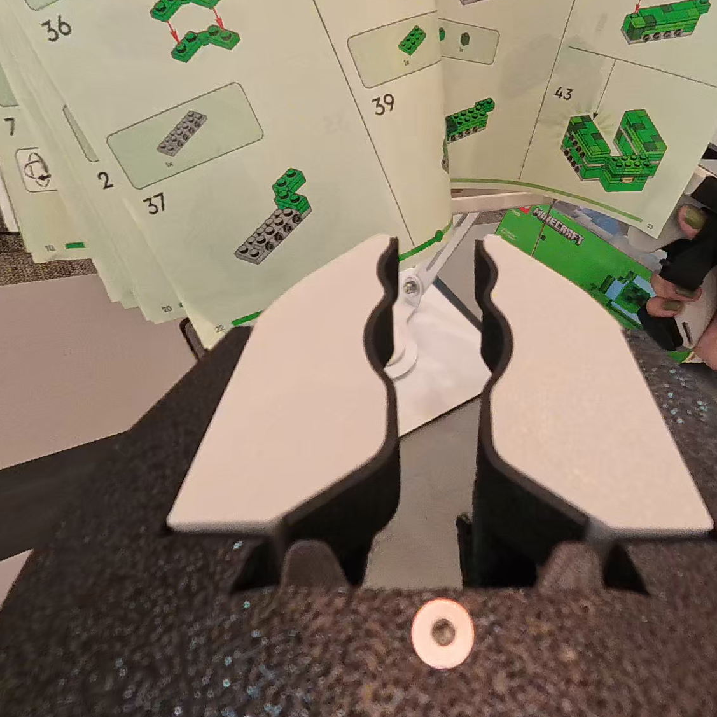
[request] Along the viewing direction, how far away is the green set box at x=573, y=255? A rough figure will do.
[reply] 55 cm.
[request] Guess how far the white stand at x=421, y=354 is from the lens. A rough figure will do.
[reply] 43 cm.
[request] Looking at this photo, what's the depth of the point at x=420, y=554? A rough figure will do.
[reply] 33 cm.
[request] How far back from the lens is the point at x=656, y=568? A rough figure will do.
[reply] 6 cm.
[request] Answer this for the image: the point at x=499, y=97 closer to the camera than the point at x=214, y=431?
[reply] No.
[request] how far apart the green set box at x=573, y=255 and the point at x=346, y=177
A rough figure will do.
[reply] 45 cm.
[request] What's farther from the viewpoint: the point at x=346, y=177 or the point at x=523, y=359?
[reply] The point at x=346, y=177.
